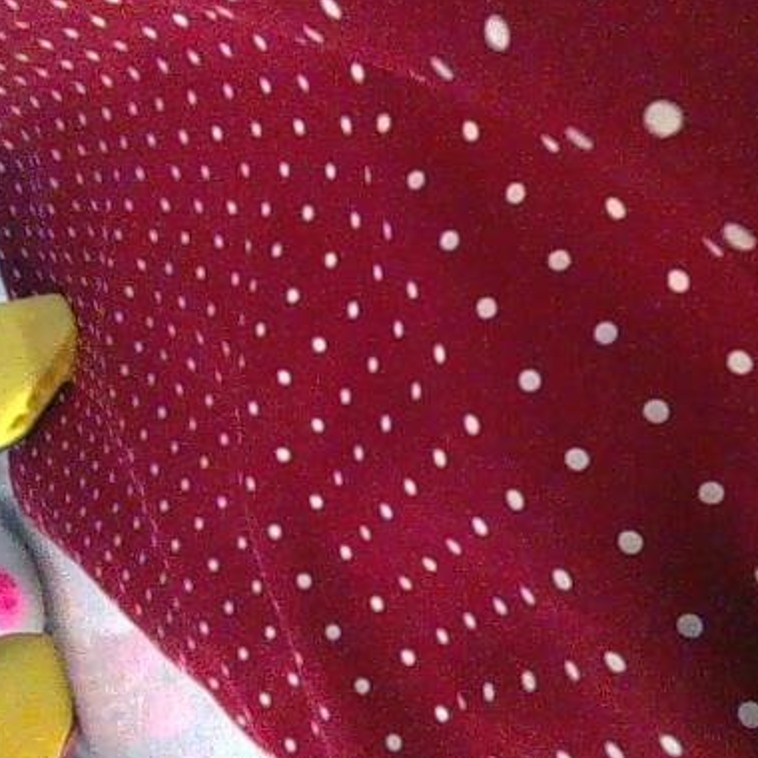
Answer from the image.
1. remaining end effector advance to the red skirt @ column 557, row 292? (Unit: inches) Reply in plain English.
Looks like 1.8 in.
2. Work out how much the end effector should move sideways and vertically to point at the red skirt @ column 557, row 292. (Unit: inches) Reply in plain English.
Just 0.6 in right and 1.2 in up.
